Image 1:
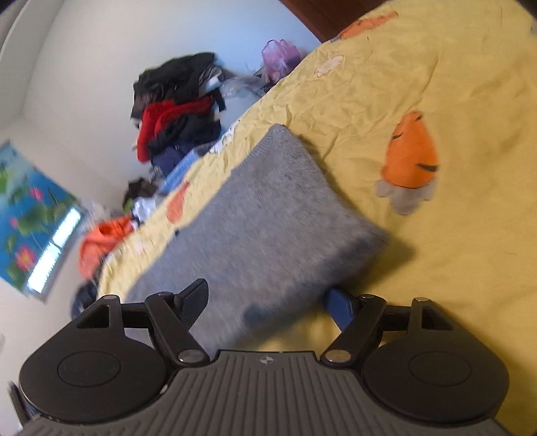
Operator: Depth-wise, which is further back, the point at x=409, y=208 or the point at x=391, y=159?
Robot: The point at x=391, y=159
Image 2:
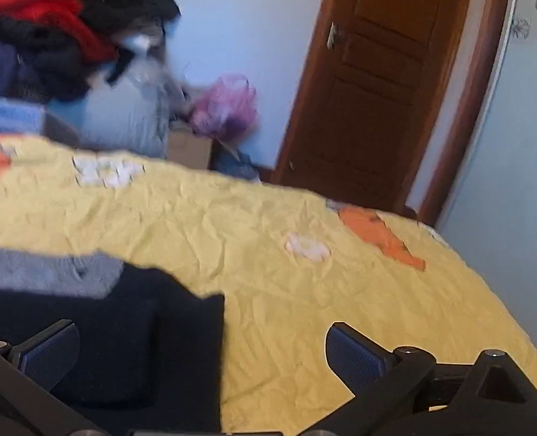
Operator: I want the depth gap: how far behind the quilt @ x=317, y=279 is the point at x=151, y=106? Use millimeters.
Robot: 1214 mm
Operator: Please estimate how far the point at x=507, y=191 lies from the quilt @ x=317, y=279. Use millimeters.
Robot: 861 mm
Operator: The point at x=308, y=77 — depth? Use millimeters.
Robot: 2157 mm
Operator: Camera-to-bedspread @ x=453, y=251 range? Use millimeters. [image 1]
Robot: 98 mm
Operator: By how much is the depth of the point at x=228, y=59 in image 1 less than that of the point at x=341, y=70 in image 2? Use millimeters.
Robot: 348 mm
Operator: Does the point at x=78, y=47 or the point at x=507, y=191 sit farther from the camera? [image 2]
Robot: The point at x=78, y=47
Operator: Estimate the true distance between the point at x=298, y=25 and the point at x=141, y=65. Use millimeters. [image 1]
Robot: 1448 mm
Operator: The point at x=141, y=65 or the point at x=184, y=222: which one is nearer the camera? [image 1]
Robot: The point at x=184, y=222
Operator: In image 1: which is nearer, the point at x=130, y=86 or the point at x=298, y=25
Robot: The point at x=298, y=25
